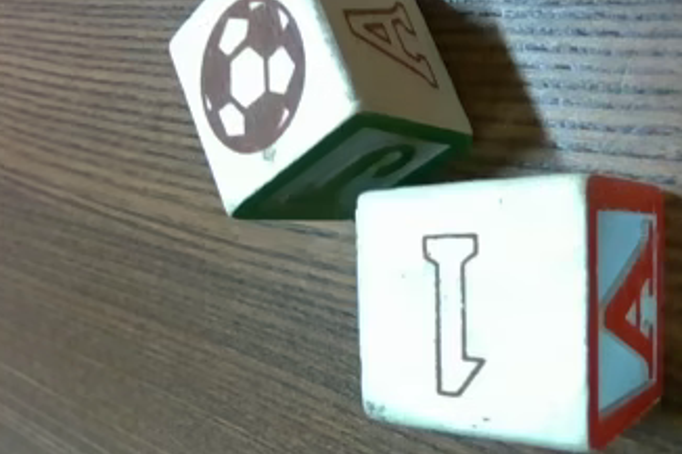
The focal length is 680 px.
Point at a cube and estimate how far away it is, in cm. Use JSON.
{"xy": [319, 93], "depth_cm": 8.7}
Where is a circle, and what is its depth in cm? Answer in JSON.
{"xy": [254, 44], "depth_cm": 9.4}
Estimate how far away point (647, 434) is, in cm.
9.6
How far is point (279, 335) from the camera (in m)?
0.138
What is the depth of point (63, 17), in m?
0.178
